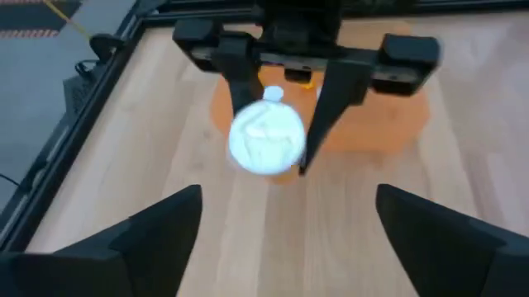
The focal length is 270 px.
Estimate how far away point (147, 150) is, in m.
0.390
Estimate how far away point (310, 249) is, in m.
0.293
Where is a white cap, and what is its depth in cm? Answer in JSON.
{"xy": [267, 131], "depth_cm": 15.3}
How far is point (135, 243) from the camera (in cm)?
6.3
